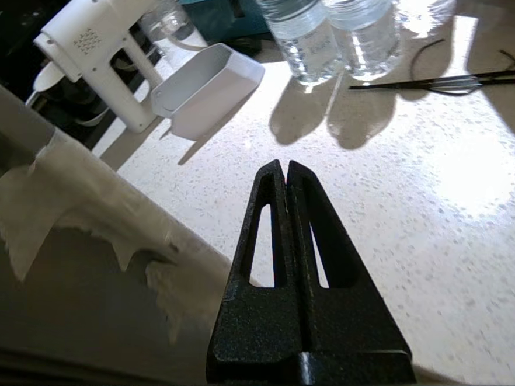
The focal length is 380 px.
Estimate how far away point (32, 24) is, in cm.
80.8
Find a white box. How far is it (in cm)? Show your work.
Location: (205, 87)
Endpoints: (170, 120), (243, 55)
Size in the image = √((243 - 170)² + (120 - 55)²) = 98 px
Real size ≈ 14.4 cm
Distance = focal length × real size / size in the image = 380 × 14.4 / 98 = 55.8 cm
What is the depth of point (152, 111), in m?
0.643
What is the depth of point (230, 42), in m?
0.674
